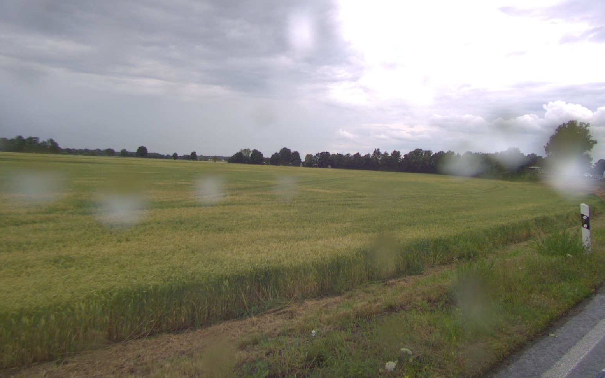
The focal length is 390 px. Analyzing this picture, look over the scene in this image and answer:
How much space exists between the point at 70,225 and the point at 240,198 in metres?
12.0

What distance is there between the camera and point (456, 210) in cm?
2238

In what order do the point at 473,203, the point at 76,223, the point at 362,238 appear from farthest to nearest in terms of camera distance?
the point at 473,203 > the point at 76,223 > the point at 362,238

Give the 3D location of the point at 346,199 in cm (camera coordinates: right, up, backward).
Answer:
(308, -66, -2672)

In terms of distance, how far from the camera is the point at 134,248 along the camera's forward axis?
8.86 metres

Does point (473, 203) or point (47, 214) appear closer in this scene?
point (47, 214)

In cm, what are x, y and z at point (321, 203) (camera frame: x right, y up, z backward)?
(110, -83, -2255)

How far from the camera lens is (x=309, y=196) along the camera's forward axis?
2750cm

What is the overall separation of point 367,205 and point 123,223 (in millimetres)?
13440

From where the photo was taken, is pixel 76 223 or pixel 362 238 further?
pixel 76 223

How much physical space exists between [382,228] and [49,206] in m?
14.2

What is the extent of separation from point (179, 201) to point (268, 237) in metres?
11.6

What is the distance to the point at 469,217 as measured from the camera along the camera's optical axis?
17.8m

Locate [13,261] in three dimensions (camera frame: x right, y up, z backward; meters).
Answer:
(-5.55, -1.33, -7.50)

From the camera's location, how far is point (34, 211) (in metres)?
15.5

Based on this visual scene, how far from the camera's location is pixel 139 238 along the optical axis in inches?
405

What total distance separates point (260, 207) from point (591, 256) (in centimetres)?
1459

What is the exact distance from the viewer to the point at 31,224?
39.9 ft

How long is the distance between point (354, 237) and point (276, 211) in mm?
6506

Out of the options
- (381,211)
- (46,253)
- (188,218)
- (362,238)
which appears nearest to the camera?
(46,253)

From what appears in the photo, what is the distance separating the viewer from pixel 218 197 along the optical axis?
24338mm

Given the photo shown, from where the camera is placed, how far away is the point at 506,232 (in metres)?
13.9

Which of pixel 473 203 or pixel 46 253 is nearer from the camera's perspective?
pixel 46 253
